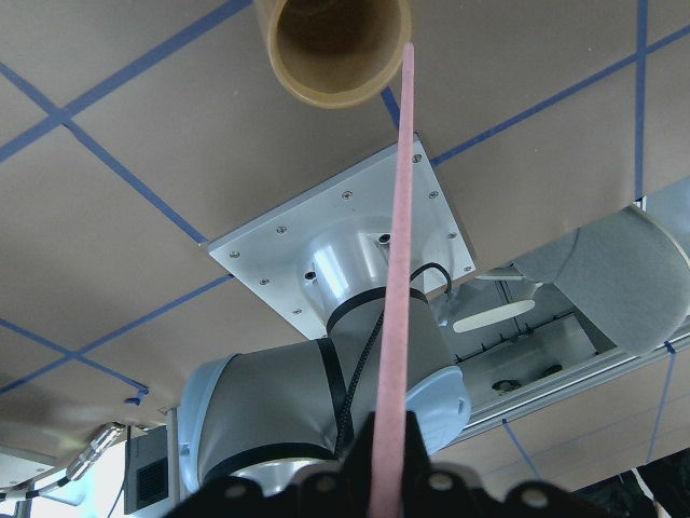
depth at the spot at <629, 369>: 1156 mm
range to the pink chopstick at pixel <397, 271>: 174 mm
real distance the spot at <618, 327> to the pink chopstick at pixel <397, 271>: 1081 mm
depth to the spot at <176, 106>: 417 mm
the spot at <343, 431> depth value: 431 mm
